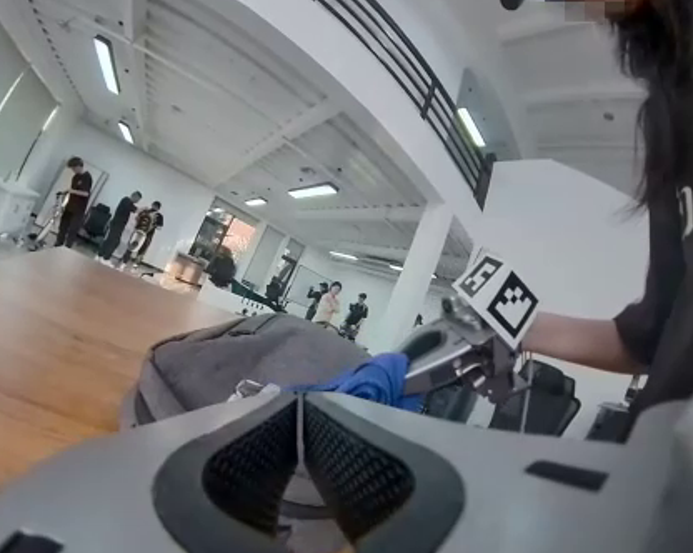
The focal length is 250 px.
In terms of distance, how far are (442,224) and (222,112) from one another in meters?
3.029

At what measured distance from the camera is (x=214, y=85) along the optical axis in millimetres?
2133

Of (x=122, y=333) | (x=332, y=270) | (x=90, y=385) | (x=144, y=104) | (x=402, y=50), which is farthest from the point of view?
(x=332, y=270)

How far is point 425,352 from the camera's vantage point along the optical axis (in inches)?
12.12

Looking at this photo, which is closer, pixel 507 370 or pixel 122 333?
pixel 507 370

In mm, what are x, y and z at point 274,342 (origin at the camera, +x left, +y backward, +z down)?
(94, -316, 88)

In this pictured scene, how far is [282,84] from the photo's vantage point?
1.958 m

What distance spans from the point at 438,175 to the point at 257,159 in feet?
8.389

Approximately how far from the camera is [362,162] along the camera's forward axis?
2838 mm

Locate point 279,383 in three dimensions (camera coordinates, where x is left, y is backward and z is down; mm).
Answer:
(72, -260, 120)

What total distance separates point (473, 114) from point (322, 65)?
12.223 feet

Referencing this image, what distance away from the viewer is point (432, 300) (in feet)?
15.074

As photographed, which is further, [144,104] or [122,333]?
[144,104]

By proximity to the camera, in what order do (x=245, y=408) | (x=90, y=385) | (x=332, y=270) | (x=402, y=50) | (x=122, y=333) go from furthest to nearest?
(x=332, y=270) > (x=402, y=50) > (x=122, y=333) > (x=90, y=385) > (x=245, y=408)

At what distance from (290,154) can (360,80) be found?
171.8cm

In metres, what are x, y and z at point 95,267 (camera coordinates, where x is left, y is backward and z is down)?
(0.736, -0.523, -0.022)

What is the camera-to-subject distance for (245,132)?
2970 mm

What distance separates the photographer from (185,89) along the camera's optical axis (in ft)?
7.400

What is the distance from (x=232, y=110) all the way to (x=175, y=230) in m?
3.242

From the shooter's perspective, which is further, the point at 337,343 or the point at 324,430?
the point at 337,343

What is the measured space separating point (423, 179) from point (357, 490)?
8.688 feet

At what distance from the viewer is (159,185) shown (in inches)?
166.82

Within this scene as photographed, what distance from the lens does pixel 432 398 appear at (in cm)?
204.0
